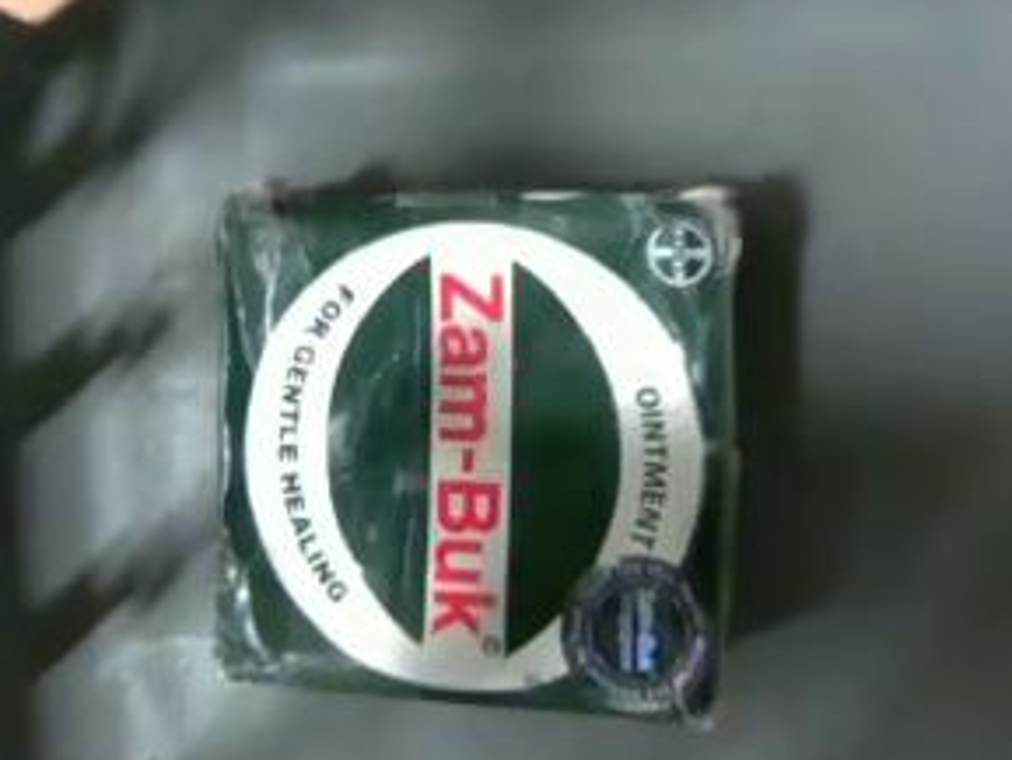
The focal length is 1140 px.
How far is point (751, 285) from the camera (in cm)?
15.3
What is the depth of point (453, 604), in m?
0.134
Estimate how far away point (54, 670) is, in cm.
16.7
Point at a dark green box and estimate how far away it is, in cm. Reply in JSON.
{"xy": [481, 337], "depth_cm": 13.4}
